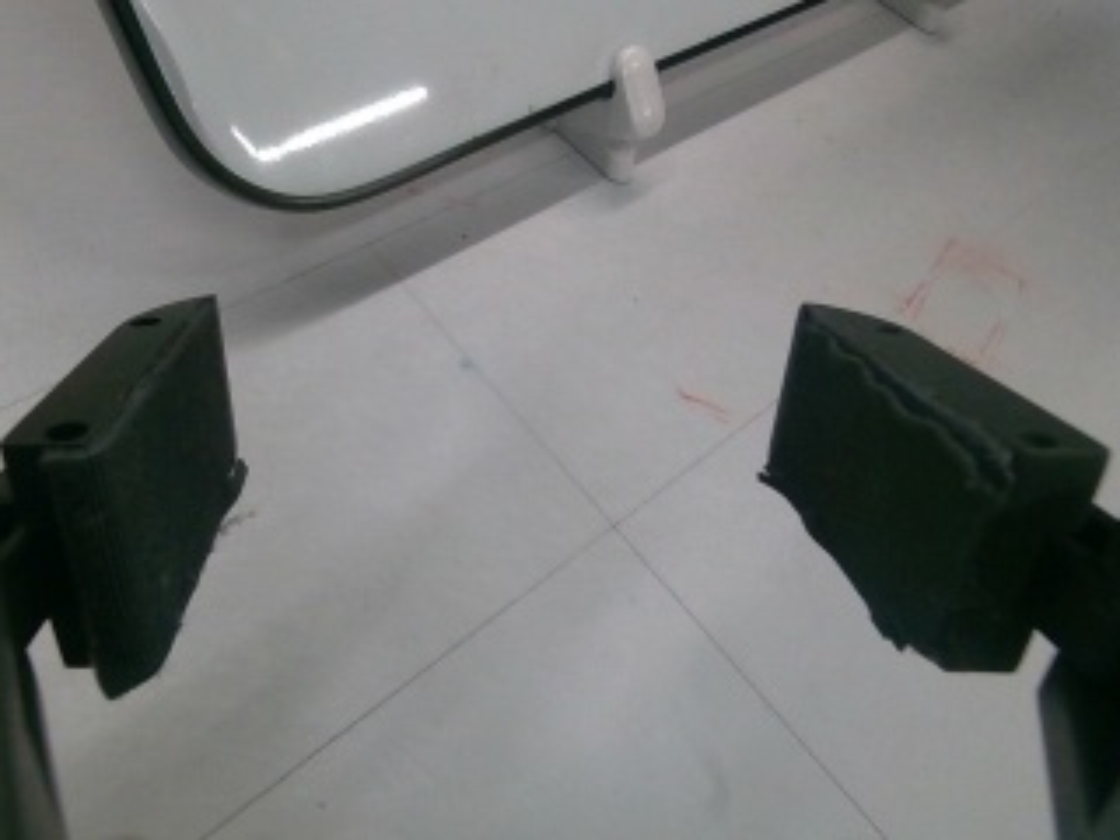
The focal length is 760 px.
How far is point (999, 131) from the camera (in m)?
0.261
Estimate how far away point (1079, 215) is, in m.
0.245
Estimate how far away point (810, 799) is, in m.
0.140
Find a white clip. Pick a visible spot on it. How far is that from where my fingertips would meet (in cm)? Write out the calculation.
Where the fingertips would meet: at (492, 387), depth ≈ 10.8 cm
White clip: at (603, 131), depth ≈ 20.6 cm
Forward = object depth - fingertip depth = 20.6 - 10.8 = 9.8 cm
Right of the fingertips ≈ 3.5 cm
Down from the fingertips ≈ -7.4 cm
Straight-line distance = sqrt(forward^2 + right^2 + down^2) = sqrt(9.8^2 + 3.5^2 + (-7.4)^2) = 12.8 cm
